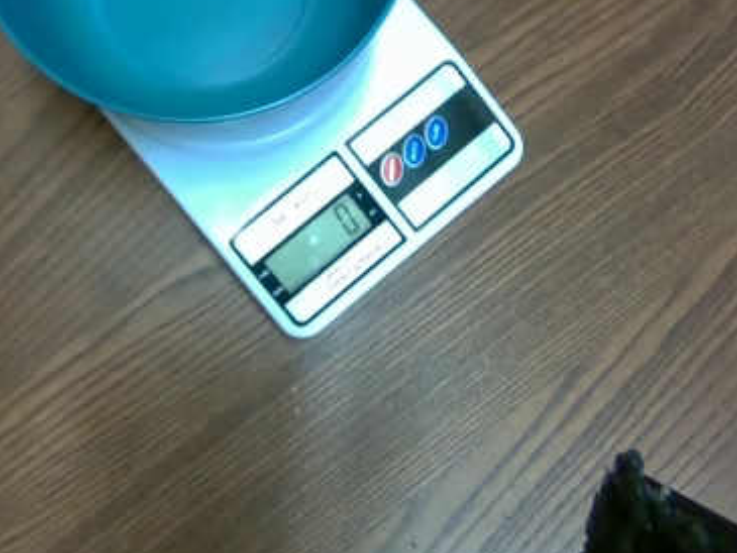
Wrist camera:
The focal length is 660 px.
The TCP must translate sideways to align with the teal bowl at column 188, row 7, by 4.7 cm left.
In the gripper's forward direction, the gap from the tips to the teal bowl measures 25.1 cm.
Only counting the approach direction, the scale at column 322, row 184 is forward of the fingertip plane by 22.9 cm.
Measured against the claw, the scale lies right.
